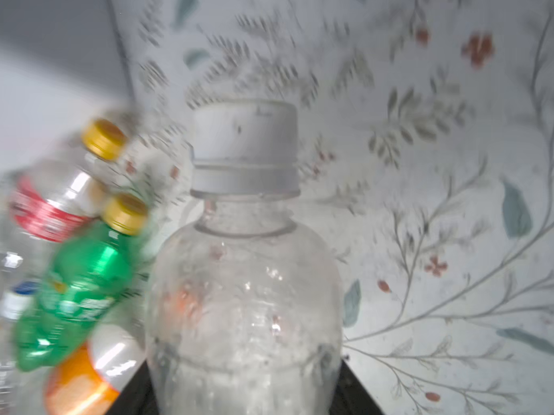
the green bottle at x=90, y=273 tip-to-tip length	15.9 cm
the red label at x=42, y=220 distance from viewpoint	20.7 cm
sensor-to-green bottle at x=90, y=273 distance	19.9 cm
